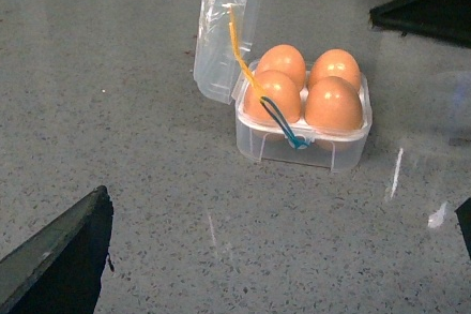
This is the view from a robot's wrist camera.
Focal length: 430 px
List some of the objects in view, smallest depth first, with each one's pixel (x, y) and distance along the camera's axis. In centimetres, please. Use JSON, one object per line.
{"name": "brown egg", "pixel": [333, 105], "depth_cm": 29.1}
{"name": "brown egg", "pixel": [278, 87], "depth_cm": 29.5}
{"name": "brown egg", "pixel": [334, 62], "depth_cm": 32.8}
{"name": "brown egg", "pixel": [285, 58], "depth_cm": 33.1}

